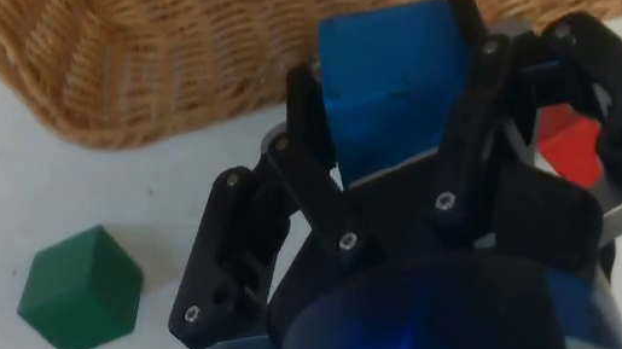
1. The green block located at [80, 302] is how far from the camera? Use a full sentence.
The green block located at [80, 302] has a depth from the camera of 16.7 inches.
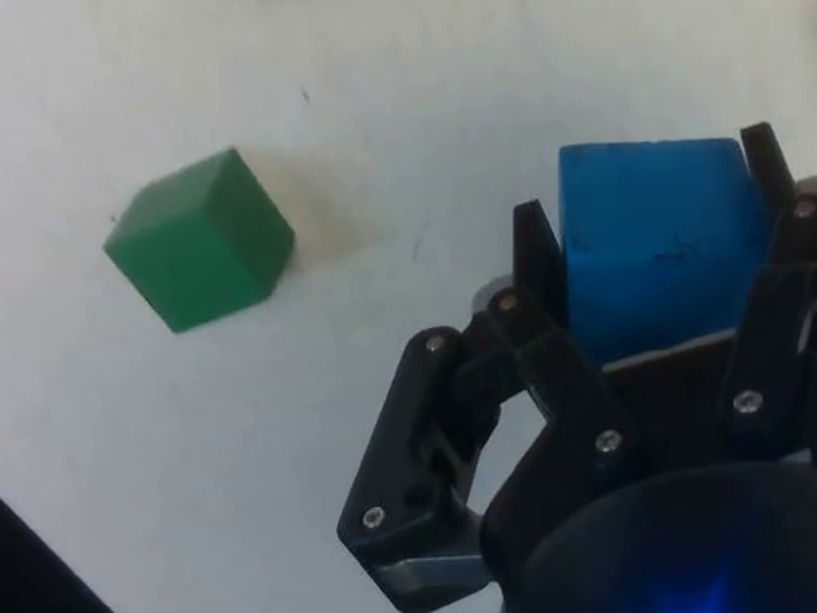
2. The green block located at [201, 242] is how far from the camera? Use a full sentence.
The green block located at [201, 242] has a depth from the camera of 15.4 inches.
